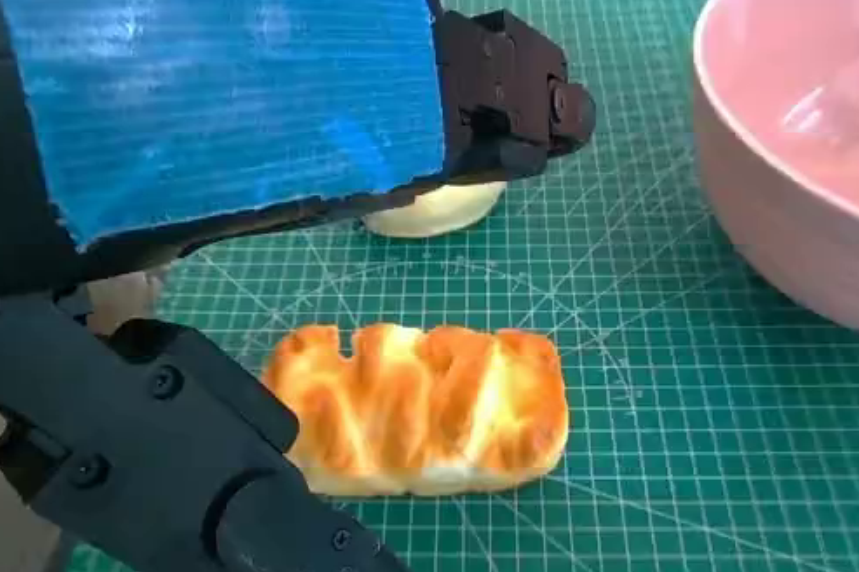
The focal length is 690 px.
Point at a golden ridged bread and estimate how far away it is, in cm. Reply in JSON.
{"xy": [419, 405], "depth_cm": 23.1}
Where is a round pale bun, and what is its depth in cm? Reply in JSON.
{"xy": [432, 208], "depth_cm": 31.1}
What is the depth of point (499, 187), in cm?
32.7
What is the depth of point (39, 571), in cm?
26.2
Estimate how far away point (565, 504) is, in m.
0.251
